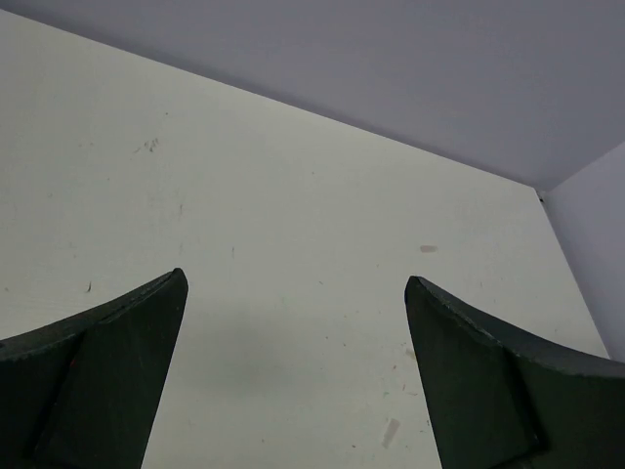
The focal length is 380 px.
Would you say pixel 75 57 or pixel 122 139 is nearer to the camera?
pixel 122 139

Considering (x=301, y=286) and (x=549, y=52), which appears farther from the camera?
(x=549, y=52)

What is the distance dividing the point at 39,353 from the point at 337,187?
1.893 feet

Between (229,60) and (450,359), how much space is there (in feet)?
2.083

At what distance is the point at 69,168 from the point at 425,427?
54.3cm

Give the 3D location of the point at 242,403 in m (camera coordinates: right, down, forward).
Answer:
(-0.073, 0.177, 0.407)

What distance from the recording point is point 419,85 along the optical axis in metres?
0.679

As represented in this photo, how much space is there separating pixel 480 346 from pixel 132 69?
63.4 centimetres

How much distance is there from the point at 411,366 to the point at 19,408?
515 mm

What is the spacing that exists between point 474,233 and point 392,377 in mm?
363

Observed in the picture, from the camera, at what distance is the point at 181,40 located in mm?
592

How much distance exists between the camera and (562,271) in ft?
2.606

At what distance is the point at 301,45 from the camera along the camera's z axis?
1.986 feet

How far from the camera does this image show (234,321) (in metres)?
0.447

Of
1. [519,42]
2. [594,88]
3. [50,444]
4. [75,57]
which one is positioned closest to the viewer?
[50,444]

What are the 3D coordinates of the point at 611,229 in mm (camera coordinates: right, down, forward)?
(648, -17, 814)

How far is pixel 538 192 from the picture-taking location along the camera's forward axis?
0.963 m

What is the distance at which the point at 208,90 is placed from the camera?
0.617 m

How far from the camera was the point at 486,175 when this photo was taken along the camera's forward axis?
2.806 ft

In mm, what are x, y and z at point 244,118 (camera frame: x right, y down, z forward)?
(-108, -192, 619)

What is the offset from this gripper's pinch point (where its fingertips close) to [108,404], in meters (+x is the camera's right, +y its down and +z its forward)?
(-0.045, 0.024, -0.055)

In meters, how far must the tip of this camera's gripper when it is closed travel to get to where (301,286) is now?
0.363

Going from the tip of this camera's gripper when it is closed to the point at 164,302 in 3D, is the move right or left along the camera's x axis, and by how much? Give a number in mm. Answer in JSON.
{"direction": "left", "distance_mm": 43}

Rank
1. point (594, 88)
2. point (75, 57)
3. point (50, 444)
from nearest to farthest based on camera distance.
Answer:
point (50, 444) < point (75, 57) < point (594, 88)

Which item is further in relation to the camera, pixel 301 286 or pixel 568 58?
pixel 568 58

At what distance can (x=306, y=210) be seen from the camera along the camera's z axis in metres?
0.577

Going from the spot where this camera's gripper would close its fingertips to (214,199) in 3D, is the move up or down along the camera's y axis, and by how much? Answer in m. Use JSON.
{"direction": "up", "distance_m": 0.068}
